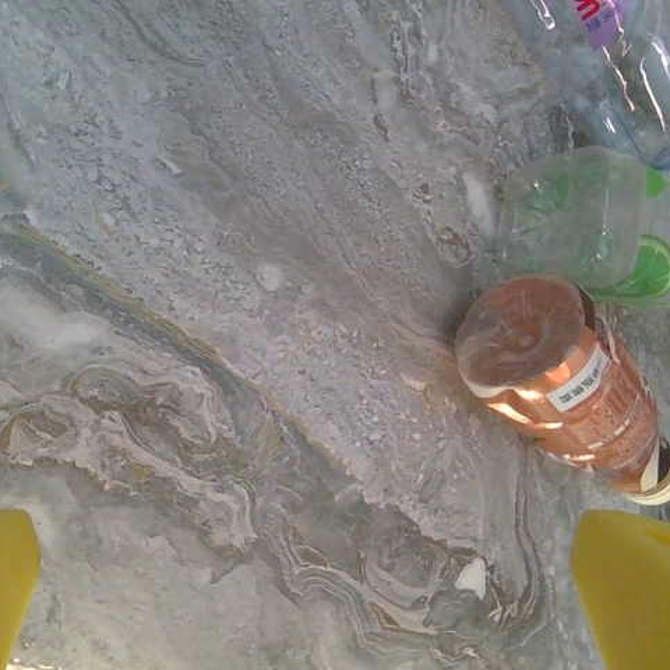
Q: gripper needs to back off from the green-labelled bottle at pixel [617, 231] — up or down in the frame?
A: down
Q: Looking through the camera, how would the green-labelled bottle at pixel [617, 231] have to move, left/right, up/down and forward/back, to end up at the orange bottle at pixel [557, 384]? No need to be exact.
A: 3 cm to the left, then 6 cm down, then 2 cm back
